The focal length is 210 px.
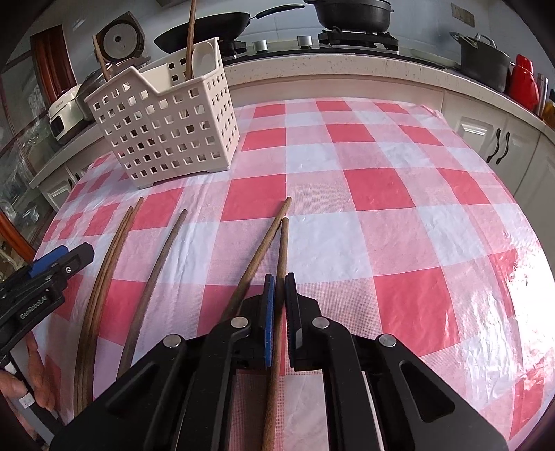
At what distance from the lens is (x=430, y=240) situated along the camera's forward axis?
0.451 feet

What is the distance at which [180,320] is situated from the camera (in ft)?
0.416

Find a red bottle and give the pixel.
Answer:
(525,81)

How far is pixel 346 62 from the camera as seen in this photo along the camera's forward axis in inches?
11.32

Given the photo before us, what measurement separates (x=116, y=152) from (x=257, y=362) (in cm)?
27.1

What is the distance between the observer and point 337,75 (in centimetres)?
31.8

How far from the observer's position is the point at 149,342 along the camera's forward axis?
4.59 inches

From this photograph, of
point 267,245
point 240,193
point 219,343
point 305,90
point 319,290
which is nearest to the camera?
point 219,343

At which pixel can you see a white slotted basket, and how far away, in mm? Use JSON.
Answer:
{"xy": [166, 128], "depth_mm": 181}

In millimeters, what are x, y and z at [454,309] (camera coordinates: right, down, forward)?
(118, 54, 101)

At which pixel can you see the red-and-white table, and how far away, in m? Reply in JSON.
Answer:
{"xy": [381, 187], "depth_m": 0.180}

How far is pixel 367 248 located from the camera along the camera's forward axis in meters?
0.143

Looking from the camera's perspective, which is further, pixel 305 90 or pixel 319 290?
pixel 305 90

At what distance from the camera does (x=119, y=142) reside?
0.185 m

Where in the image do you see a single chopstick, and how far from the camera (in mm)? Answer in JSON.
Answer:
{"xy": [156, 268], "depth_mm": 154}

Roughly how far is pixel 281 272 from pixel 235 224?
63 millimetres

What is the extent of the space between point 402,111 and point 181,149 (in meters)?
0.368

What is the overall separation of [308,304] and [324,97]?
1.339 ft

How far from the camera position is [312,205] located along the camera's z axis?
6.99 inches

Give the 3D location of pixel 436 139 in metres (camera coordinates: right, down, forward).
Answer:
(0.233, -0.133, 0.233)

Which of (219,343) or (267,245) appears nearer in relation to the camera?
(219,343)
